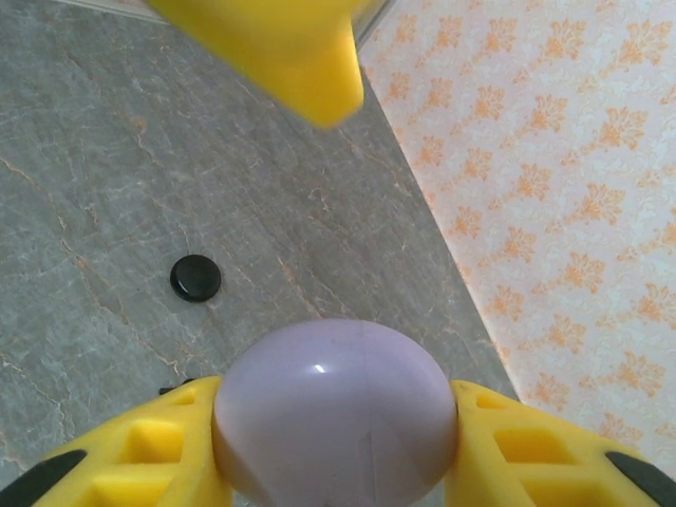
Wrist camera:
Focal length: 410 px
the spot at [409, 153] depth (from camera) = 757 mm.
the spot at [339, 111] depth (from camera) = 97 mm.
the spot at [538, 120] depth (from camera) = 582 mm.
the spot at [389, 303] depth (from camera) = 558 mm.
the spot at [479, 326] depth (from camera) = 642 mm.
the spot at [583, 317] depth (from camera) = 566 mm.
